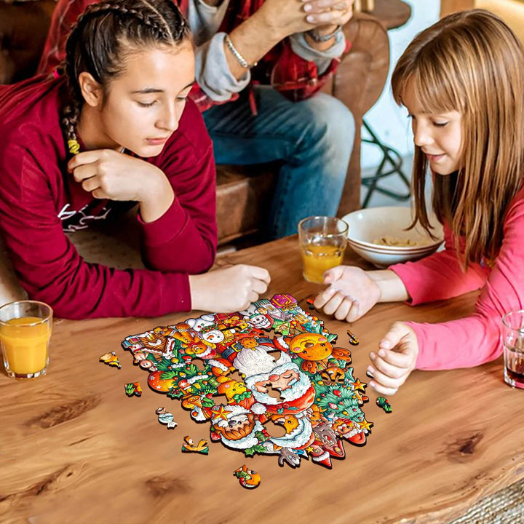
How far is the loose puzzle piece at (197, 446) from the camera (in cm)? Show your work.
Edges: (182, 444), (208, 447)
True size ~ 3.6 cm
Apparent size = sqrt((208 - 182)**2 + (447 - 444)**2) = 26 px
Focal length ~ 790 px
Distance = focal length * true size / apparent size = 790 * 3.6 / 26 = 109.4 cm
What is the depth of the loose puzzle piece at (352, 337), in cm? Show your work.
Edges: (347, 330), (358, 345)
True size ~ 3.1 cm
Apparent size = sqrt((358 - 347)**2 + (345 - 330)**2) = 19 px
Distance = focal length * true size / apparent size = 790 * 3.1 / 19 = 128.9 cm
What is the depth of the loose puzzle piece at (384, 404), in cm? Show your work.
Edges: (376, 398), (392, 411)
True size ~ 3.0 cm
Apparent size = sqrt((392 - 376)**2 + (411 - 398)**2) = 21 px
Distance = focal length * true size / apparent size = 790 * 3.0 / 21 = 112.9 cm
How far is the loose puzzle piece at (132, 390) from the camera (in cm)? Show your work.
Edges: (124, 389), (141, 389)
True size ~ 2.7 cm
Apparent size = 141 - 124 = 17 px
Distance = focal length * true size / apparent size = 790 * 2.7 / 17 = 125.5 cm
